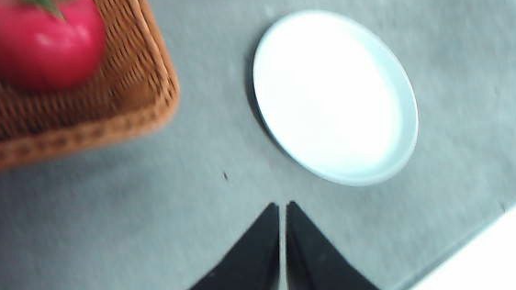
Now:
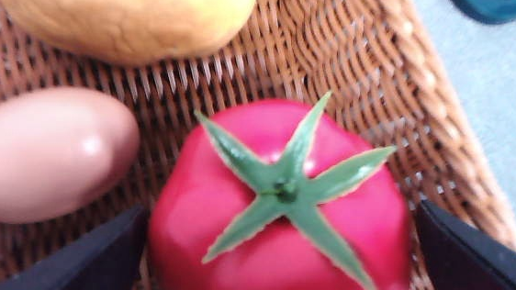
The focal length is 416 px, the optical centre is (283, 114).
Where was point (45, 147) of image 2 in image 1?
out of view
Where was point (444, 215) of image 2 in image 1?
on the gripper
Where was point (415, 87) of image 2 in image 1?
out of view
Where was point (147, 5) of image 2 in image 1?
out of view
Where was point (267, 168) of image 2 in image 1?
out of view
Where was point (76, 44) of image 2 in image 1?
out of view
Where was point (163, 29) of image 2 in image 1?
out of view
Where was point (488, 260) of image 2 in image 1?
on the gripper
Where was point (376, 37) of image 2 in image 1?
out of view
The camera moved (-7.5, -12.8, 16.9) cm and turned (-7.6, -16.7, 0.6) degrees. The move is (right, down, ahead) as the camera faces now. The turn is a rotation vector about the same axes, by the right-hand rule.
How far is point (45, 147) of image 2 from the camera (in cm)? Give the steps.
Match in image 1: out of view, so can't triangulate
Depth by eye ≈ 13.6 cm
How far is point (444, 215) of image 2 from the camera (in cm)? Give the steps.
Match in image 1: it moves with the camera, so can't triangulate
Depth by eye ≈ 11.0 cm
